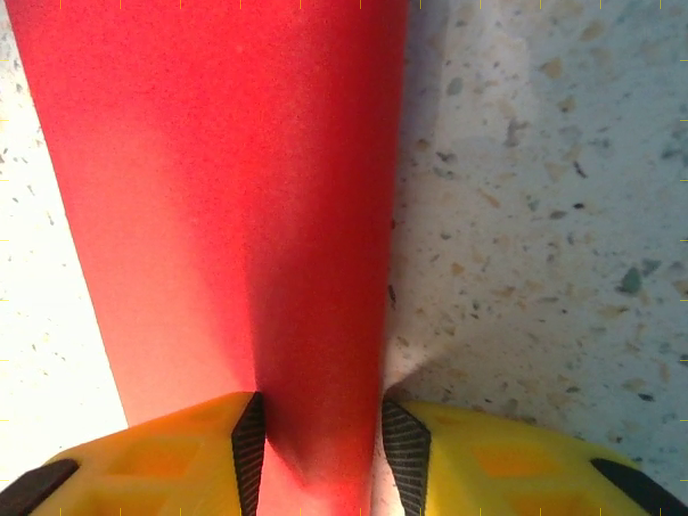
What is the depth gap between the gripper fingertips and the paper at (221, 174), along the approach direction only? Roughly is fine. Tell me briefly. Estimated 1 cm.
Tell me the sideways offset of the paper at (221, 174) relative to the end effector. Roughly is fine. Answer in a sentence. It comes to 2 cm left.
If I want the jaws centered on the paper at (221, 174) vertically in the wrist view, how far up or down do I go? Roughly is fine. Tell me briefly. 5 cm up relative to the gripper axis.
